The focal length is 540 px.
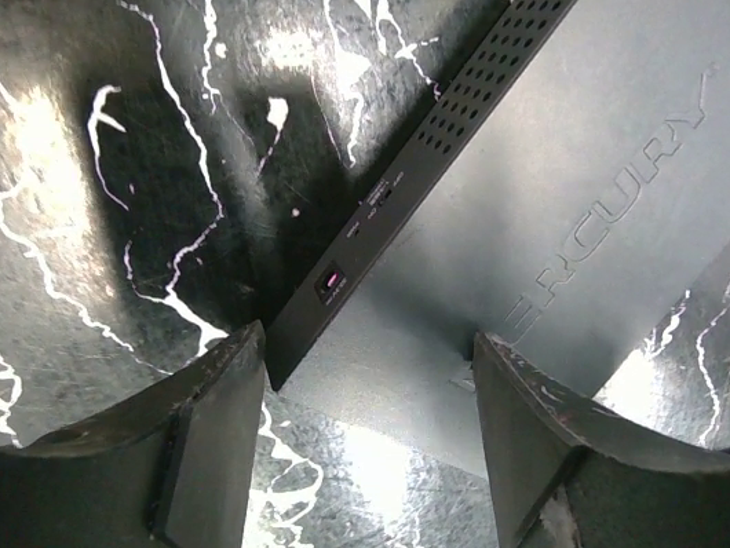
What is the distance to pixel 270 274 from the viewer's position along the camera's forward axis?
0.485 feet

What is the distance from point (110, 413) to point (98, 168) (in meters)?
0.062

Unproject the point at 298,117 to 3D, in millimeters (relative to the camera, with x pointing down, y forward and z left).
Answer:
(-38, 132, 16)

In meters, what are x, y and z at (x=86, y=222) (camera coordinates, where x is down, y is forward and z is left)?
(-0.012, 0.127, 0.065)

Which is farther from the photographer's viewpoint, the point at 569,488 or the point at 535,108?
the point at 535,108

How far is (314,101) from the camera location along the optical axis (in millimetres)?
132

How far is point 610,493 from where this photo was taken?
2.37 inches

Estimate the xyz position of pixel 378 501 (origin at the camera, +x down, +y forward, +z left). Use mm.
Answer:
(86, 201, -5)

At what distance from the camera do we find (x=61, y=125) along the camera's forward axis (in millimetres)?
117

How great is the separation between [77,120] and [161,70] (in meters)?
0.021

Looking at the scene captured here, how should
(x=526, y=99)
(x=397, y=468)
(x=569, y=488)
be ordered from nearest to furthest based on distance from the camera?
1. (x=569, y=488)
2. (x=526, y=99)
3. (x=397, y=468)

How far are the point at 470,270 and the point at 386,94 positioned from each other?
49mm

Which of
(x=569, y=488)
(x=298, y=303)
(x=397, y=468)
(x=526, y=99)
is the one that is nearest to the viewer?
(x=569, y=488)

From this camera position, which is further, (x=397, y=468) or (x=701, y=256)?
(x=397, y=468)

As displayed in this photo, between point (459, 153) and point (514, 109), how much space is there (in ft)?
0.051

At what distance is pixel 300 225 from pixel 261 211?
11mm

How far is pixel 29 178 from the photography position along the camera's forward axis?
0.393 ft

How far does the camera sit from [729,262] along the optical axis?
20.8 cm

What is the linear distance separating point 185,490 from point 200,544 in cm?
1.4

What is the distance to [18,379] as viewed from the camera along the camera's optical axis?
0.454ft

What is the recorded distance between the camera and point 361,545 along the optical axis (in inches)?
8.24

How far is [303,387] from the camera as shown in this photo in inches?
5.18

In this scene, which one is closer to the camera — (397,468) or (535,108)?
(535,108)
